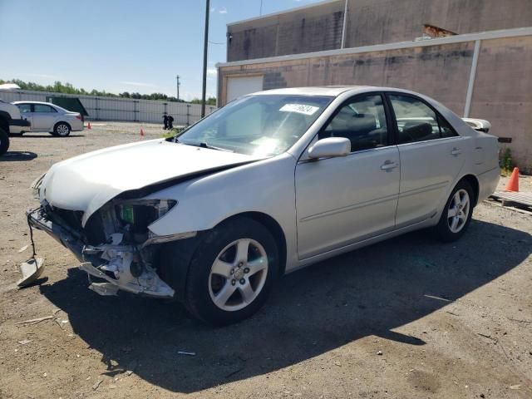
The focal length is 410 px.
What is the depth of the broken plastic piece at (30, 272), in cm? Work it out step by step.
Edges: (42, 257), (18, 286)
True size ≈ 31.9 cm
Size in the image = sqrt((42 - 18)^2 + (286 - 257)^2) = 38 px
Distance from the camera = focal length * true size / size in the image = 410 * 31.9 / 38 = 344.2 cm
